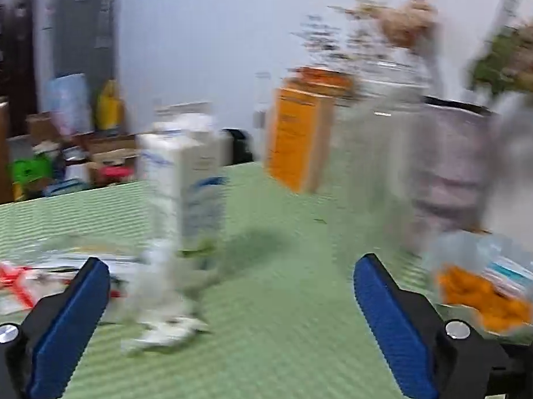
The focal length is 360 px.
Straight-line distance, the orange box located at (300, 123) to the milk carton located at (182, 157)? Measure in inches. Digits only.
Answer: 17.0
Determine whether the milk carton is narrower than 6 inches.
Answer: Yes
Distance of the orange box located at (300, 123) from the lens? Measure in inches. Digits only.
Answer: 29.3
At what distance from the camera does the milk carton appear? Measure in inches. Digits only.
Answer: 14.4
